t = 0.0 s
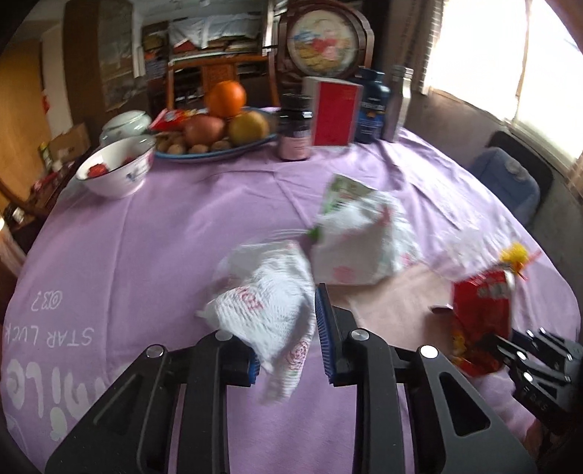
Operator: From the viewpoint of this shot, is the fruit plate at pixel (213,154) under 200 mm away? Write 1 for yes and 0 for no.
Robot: 0
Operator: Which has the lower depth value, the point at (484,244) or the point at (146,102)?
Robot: The point at (484,244).
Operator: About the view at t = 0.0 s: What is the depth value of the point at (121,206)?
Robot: 280 mm.
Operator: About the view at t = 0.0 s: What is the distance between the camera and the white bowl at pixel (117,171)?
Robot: 244 mm.
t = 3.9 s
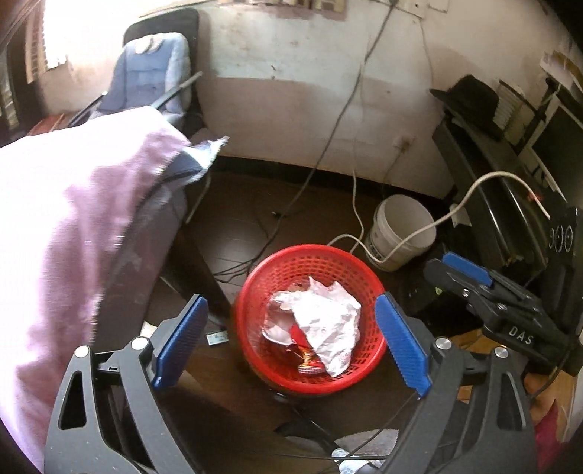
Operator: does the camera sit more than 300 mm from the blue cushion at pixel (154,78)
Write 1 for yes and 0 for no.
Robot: 1
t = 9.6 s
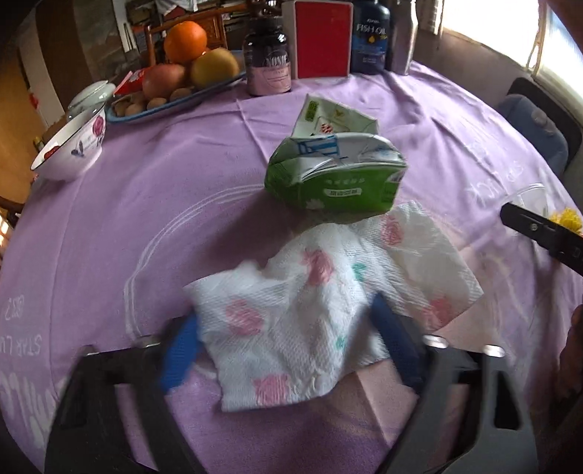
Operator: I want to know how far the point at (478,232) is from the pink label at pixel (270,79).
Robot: 290 mm.
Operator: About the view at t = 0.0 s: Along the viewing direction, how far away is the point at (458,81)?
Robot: 817 mm.
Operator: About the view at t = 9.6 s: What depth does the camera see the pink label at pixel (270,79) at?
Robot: 247 mm.
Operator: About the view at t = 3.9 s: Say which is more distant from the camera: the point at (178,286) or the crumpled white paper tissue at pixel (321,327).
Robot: The point at (178,286).
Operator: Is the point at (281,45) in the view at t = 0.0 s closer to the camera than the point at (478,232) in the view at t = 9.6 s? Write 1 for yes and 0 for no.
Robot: 0
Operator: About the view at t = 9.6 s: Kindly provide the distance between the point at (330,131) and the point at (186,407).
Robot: 194 mm.
